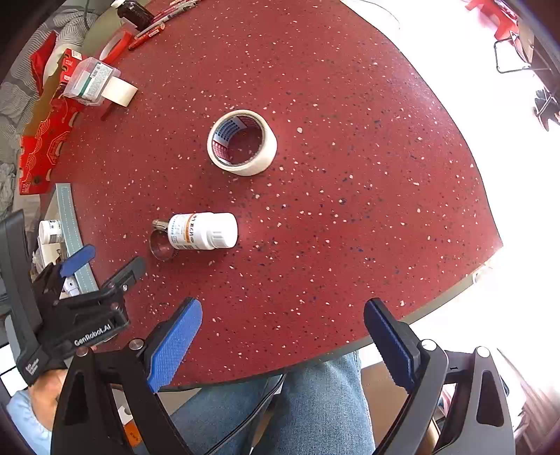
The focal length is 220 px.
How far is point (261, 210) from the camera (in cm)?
18.7
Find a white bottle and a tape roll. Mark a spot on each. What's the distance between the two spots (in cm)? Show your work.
White bottle: pixel (207, 229), depth ≈ 16.6 cm
Tape roll: pixel (230, 124), depth ≈ 16.2 cm
Gap across the image ≈ 9.2 cm
Depth gap = 16.6 - 16.2 = 0.4 cm
Straight-line distance = √(gap across the image² + depth gap²) = √(9.2² + 0.4²) = 9.2 cm
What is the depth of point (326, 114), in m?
0.166
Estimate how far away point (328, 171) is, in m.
0.172
